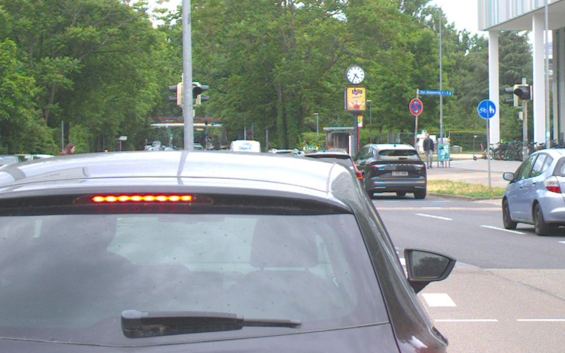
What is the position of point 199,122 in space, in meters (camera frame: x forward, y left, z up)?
(42.10, 2.00, 1.28)

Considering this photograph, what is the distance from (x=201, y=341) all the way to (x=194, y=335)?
7 cm

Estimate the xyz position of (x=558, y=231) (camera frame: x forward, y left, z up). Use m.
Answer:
(29.25, -4.61, -0.91)

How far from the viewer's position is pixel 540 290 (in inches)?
706

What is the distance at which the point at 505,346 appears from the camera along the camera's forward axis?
12.9 metres

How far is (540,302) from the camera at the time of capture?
16.7m

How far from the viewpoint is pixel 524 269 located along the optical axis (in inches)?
834

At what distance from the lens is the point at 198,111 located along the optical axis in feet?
138

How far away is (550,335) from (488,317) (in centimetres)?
152

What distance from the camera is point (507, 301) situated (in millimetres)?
16741

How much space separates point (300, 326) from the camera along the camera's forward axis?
4.20m

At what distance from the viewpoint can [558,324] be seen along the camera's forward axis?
1457 cm

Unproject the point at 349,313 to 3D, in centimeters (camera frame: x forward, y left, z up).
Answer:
(444, -17, -34)

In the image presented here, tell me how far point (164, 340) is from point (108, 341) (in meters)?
0.18

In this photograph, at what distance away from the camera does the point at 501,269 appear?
21136 millimetres
